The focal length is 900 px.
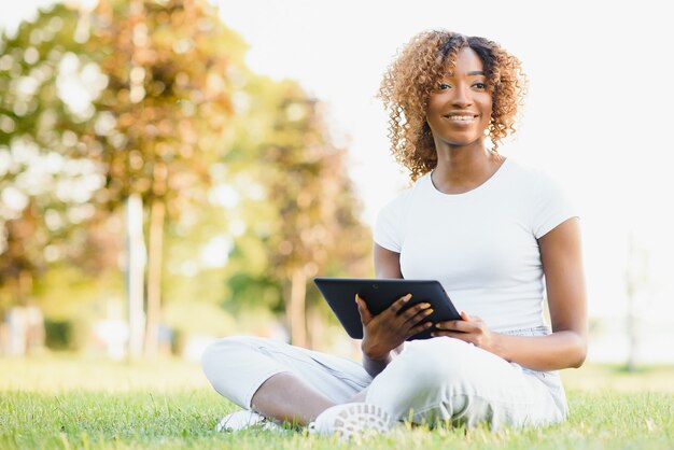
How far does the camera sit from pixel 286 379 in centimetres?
380

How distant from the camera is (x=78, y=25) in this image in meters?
19.4

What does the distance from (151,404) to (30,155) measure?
19.7 meters

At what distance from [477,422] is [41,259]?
2365 centimetres

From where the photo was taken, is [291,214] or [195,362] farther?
[291,214]

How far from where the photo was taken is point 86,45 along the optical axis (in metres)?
17.7

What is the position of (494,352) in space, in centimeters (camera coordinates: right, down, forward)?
(62, 50, 351)

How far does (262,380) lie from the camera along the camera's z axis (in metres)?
3.86

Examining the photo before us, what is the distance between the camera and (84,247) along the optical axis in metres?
27.0

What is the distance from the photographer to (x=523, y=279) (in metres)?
3.86

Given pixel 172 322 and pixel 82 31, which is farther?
pixel 172 322

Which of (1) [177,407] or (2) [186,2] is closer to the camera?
(1) [177,407]

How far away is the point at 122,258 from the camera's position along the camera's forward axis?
27.5m

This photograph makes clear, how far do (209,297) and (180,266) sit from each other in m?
4.48

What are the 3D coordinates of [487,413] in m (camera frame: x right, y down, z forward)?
(0.59, 0.74, 3.49)

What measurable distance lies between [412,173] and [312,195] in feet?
64.3

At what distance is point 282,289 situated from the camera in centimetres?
3256

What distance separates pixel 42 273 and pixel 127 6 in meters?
9.25

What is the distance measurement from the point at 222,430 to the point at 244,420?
0.11 meters

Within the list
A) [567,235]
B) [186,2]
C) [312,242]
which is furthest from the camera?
[312,242]

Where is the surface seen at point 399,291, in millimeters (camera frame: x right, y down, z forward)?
(237, 249, 3365)

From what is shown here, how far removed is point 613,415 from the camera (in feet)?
14.7

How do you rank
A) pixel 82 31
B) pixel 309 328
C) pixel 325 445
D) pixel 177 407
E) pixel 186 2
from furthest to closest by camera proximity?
pixel 309 328 → pixel 82 31 → pixel 186 2 → pixel 177 407 → pixel 325 445
